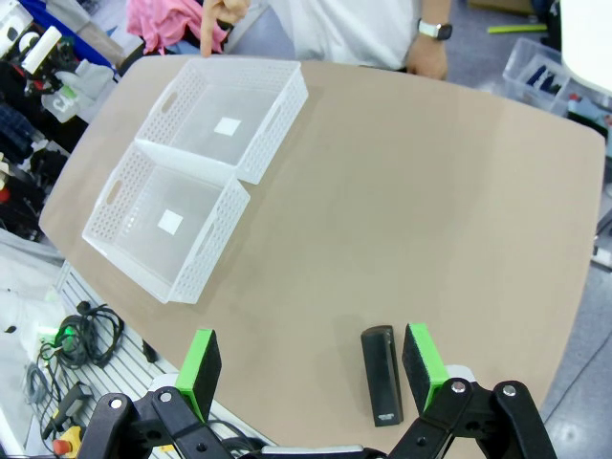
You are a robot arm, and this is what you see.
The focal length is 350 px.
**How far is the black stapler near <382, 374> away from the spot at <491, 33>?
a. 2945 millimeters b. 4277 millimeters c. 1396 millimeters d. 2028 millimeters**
d. 2028 millimeters

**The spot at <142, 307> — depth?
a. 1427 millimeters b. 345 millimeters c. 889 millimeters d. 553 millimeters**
d. 553 millimeters

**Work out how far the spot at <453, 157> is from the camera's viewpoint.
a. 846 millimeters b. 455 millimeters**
b. 455 millimeters

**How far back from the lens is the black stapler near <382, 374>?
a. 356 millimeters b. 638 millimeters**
a. 356 millimeters

